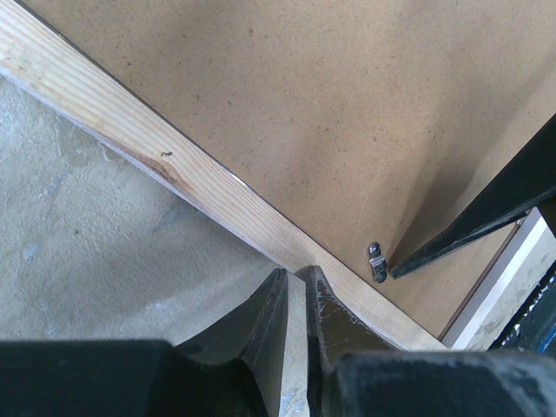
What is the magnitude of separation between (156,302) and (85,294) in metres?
0.024

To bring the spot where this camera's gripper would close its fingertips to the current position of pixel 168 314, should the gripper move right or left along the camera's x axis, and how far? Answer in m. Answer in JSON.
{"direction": "left", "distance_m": 0.050}

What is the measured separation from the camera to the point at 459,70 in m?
0.166

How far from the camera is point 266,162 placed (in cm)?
13.9

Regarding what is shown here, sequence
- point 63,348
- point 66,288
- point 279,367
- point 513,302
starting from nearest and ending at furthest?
point 63,348, point 279,367, point 66,288, point 513,302

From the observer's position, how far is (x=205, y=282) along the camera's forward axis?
0.152m

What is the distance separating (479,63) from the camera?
0.170 metres

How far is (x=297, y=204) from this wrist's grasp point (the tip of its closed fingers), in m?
0.028

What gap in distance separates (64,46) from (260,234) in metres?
0.078

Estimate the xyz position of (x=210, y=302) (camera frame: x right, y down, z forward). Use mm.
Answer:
(-27, 39, 156)

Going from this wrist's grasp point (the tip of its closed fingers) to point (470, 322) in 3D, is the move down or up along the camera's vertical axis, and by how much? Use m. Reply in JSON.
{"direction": "down", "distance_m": 0.044}

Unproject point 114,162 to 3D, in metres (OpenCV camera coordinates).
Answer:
(-0.052, -0.015, 0.125)

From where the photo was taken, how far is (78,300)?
5.24 inches

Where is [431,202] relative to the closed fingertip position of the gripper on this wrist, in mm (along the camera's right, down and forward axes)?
(70, -29, 34)

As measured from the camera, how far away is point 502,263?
221 millimetres

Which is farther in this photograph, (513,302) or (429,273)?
(513,302)

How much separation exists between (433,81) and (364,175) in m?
0.054

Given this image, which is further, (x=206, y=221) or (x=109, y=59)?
(x=206, y=221)

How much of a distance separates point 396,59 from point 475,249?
12.8 centimetres

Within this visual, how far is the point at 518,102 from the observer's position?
0.622 ft

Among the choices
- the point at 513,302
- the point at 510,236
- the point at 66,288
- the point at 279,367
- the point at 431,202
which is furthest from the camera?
the point at 513,302

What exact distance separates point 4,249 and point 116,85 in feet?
0.198

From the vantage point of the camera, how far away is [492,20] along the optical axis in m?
0.165

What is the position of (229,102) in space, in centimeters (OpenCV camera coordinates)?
(-1.6, -3.5, 12.8)

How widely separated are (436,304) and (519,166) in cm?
11.4

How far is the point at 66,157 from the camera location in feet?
0.391

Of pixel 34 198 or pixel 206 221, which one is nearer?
pixel 34 198
